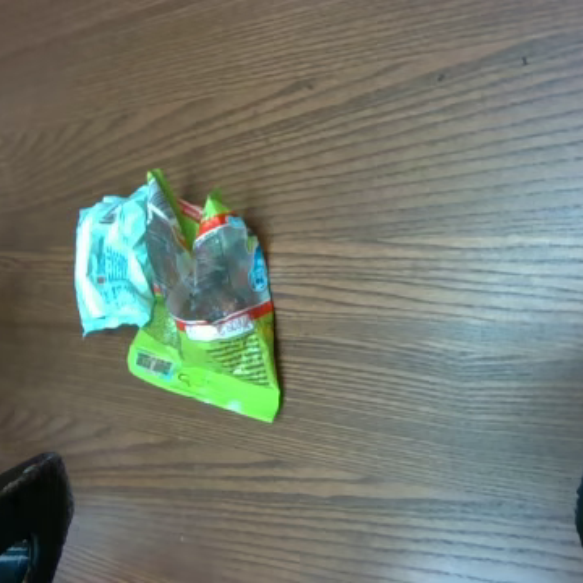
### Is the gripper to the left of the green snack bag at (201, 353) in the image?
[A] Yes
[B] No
[B] No

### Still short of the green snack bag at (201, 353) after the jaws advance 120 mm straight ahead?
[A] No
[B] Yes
[B] Yes

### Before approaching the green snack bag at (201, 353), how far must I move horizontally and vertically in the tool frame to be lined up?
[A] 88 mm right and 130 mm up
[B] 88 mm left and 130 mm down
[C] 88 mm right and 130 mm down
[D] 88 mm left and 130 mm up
[B] 88 mm left and 130 mm down

